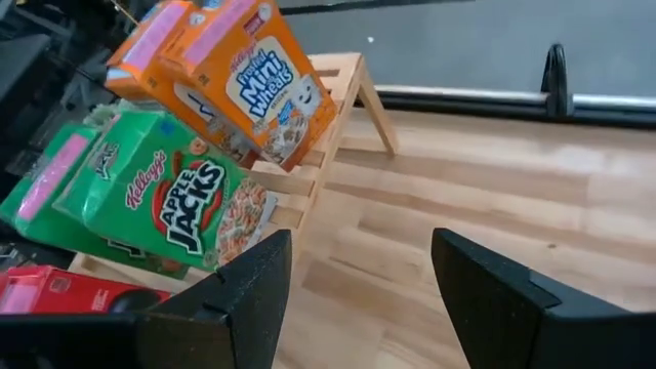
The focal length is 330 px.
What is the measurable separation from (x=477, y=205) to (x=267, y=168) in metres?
0.244

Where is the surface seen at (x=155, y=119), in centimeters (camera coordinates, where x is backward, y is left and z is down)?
(-18.0, 9.8, -3.6)

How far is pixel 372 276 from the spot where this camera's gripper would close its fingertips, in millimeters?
300

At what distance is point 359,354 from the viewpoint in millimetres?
362

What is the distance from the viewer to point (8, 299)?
150mm

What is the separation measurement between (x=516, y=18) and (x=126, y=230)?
1.837 metres

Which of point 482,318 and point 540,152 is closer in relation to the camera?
point 482,318

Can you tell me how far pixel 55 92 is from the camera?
295.9 cm

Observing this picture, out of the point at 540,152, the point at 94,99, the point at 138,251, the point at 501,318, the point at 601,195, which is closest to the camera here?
the point at 501,318

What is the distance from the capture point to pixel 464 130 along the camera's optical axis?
16.88 inches

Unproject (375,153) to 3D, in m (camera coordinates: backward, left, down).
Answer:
(-0.467, -0.058, -0.044)

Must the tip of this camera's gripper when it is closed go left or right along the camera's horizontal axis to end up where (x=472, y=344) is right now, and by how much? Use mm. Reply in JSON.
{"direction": "right", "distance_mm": 23}

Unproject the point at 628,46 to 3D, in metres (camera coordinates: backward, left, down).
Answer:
(-1.262, -1.126, -0.530)

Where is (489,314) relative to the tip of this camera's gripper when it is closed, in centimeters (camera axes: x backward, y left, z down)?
(3.6, -2.4, 1.0)

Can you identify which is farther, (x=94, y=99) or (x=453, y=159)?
(x=94, y=99)

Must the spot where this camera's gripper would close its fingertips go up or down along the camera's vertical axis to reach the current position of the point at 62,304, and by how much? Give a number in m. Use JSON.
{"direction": "down", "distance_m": 0.040}

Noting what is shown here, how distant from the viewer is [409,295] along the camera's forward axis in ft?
1.209

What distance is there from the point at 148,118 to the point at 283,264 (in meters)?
0.139

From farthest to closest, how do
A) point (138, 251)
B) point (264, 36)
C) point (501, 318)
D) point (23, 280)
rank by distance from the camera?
1. point (138, 251)
2. point (264, 36)
3. point (23, 280)
4. point (501, 318)

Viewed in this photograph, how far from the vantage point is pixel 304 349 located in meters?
0.387

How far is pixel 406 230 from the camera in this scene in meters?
0.403

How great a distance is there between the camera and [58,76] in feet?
9.642

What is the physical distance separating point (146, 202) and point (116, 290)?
0.052 m

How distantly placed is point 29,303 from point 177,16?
0.184 meters

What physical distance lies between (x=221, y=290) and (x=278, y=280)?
0.077 feet

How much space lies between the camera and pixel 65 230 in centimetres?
19.6

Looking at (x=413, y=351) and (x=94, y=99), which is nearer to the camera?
(x=413, y=351)
